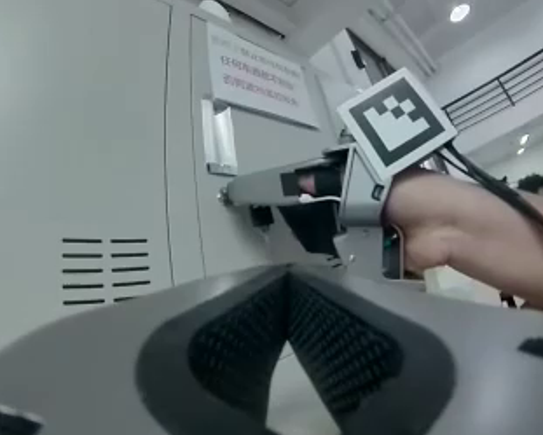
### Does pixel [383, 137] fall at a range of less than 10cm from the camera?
no

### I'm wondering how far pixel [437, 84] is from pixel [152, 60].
Between pixel [152, 60] and pixel [437, 84], the distance is 7262mm.

